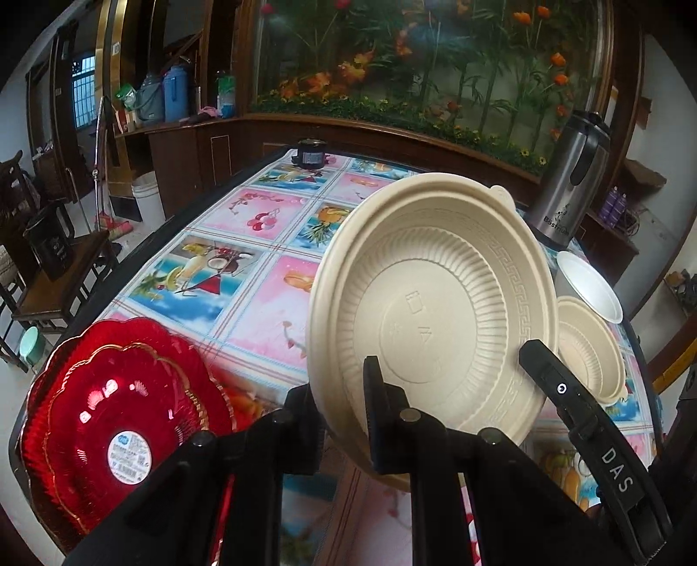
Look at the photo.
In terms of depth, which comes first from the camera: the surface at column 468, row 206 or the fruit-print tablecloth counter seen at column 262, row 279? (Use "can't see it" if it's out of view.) the surface at column 468, row 206
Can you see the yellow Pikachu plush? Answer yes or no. no
